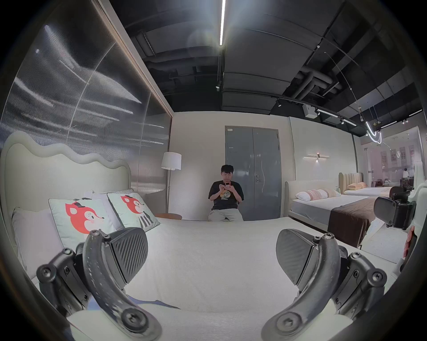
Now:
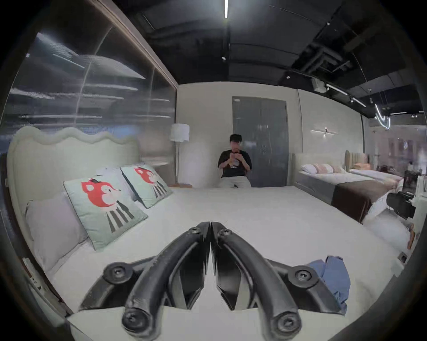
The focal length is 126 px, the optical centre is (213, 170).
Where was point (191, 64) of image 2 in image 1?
[187, 92]
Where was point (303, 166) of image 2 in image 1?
[296, 194]
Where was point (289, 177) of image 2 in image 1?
[283, 206]
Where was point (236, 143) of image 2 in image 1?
[228, 174]
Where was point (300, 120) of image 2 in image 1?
[292, 148]
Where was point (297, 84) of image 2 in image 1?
[288, 112]
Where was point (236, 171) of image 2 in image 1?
[228, 203]
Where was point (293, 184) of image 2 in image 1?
[287, 214]
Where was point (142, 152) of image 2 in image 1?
[134, 177]
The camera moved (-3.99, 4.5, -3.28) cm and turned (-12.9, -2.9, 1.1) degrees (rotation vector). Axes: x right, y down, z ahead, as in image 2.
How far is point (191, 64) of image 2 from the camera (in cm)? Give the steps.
Match in image 1: (187, 92)
Lens distortion: too large to triangulate
Depth by eye ≈ 265.4 cm
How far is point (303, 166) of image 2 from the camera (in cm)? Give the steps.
Match in image 1: (296, 194)
Lens distortion: too large to triangulate
Depth by eye ≈ 257.0 cm
